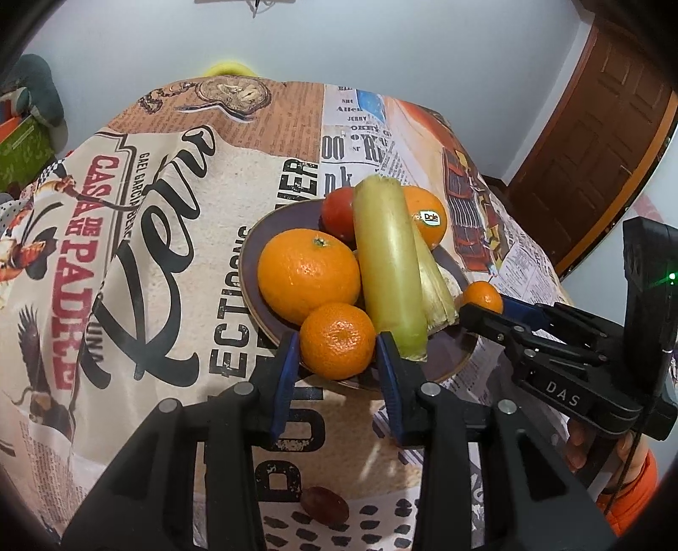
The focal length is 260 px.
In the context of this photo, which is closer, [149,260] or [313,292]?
[313,292]

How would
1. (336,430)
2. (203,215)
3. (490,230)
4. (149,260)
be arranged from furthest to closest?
(490,230) → (203,215) → (149,260) → (336,430)

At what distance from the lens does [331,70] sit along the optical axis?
919 millimetres

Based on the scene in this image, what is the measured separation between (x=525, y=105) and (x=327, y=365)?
2.137 meters

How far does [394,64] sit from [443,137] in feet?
3.038

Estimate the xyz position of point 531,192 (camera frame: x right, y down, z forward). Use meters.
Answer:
(1.516, -0.639, 1.579)

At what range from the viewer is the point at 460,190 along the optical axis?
34.5 centimetres

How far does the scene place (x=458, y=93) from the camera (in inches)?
44.16

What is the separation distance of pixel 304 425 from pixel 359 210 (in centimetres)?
13.2

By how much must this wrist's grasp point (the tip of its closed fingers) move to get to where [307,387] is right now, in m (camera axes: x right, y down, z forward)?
(-0.019, 0.034, 0.016)

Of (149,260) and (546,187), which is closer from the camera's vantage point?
(149,260)

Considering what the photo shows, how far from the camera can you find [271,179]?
265mm

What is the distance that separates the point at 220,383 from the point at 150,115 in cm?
35.4

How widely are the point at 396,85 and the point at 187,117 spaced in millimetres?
1190

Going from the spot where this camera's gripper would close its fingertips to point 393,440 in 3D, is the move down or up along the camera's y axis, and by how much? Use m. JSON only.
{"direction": "down", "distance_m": 0.071}

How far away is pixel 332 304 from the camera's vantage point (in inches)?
4.99

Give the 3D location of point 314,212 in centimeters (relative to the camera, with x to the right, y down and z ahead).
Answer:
(-2.3, -5.7, 23.7)

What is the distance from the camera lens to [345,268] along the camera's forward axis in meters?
0.147

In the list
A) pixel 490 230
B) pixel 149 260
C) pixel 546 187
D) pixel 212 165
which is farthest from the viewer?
pixel 546 187

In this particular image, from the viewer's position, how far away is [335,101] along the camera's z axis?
0.398 meters

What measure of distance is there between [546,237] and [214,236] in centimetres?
214.0

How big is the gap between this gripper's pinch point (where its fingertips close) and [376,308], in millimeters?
27

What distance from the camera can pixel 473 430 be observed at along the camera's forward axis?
61mm

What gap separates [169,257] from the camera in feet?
0.564

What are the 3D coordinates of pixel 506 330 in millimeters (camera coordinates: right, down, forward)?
(102, 35, 134)

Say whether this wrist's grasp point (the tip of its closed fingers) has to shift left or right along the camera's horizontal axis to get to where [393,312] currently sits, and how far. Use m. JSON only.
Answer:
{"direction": "right", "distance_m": 0.028}
